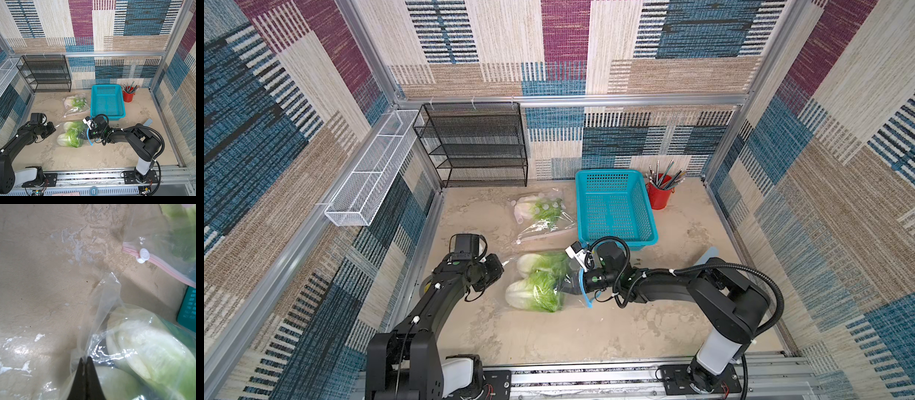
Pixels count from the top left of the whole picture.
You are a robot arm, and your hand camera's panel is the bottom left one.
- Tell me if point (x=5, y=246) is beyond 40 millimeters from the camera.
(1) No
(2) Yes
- 2
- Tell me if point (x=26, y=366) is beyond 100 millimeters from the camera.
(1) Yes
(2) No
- 1
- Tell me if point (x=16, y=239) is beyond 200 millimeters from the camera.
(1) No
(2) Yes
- 1
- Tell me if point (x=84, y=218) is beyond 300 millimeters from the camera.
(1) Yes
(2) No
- 2
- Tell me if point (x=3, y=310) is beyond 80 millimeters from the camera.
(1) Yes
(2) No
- 1
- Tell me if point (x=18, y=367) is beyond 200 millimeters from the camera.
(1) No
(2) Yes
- 1
